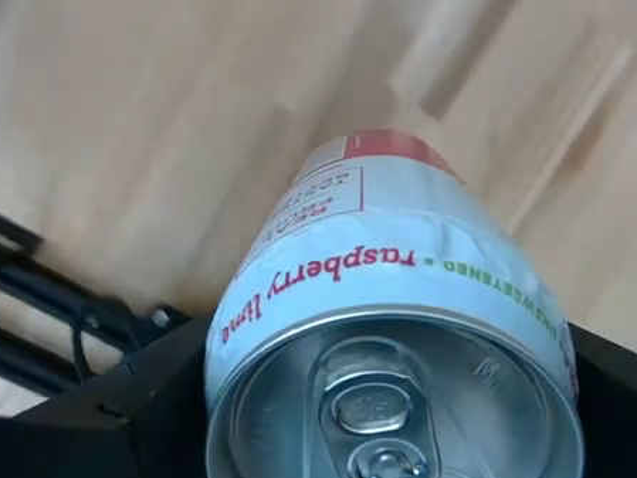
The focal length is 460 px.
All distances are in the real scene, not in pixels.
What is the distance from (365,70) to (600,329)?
0.267m

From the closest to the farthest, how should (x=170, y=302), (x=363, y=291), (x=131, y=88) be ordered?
(x=363, y=291)
(x=131, y=88)
(x=170, y=302)

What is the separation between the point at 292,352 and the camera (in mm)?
70

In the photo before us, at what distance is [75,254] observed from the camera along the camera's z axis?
316 mm

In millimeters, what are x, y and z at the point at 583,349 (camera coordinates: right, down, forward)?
(47, 20, 79)

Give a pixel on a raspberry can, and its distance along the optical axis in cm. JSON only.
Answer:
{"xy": [395, 359], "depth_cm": 7.1}

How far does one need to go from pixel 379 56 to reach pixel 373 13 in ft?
0.086

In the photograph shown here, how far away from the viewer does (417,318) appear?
63mm

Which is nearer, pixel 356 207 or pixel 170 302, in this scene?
pixel 356 207

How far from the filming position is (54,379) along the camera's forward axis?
313 mm

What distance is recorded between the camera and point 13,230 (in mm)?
310

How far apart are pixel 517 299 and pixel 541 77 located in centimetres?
29.6

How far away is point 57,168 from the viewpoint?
1.000ft

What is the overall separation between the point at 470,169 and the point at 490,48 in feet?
0.264

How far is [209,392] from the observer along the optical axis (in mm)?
75

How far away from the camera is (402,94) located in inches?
12.11

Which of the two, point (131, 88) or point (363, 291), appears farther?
point (131, 88)

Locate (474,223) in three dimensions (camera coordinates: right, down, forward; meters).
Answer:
(0.028, -0.003, 0.081)
